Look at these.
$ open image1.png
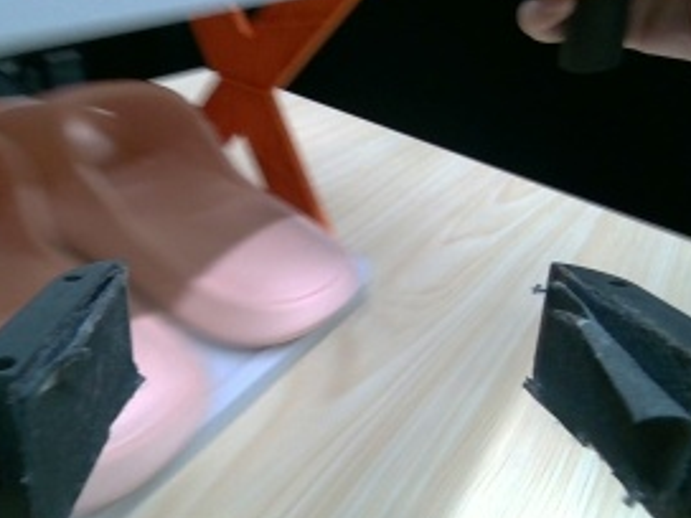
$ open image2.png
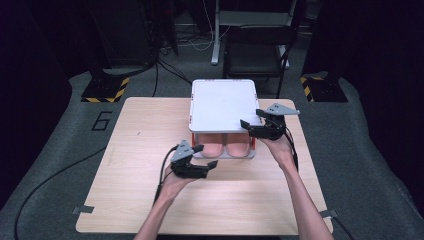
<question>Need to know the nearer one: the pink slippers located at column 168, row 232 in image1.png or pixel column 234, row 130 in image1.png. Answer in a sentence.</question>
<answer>It's the pink slippers located at column 168, row 232 in image1.png.</answer>
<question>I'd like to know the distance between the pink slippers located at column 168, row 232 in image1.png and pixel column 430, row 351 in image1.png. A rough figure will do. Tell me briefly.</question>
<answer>Looks like 0.14 metres.</answer>
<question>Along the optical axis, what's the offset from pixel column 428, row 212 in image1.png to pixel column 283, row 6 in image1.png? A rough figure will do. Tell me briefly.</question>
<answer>Estimated -0.13 metres.</answer>
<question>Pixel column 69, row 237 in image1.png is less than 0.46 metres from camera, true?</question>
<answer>Yes.</answer>
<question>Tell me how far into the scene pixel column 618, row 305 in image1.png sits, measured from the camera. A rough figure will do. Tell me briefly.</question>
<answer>About 0.09 metres from the camera.</answer>
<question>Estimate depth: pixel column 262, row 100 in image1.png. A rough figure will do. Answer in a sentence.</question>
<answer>I'd estimate 0.30 metres.</answer>
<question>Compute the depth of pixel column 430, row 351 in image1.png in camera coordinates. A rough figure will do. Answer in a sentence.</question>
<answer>That's 0.28 metres.</answer>
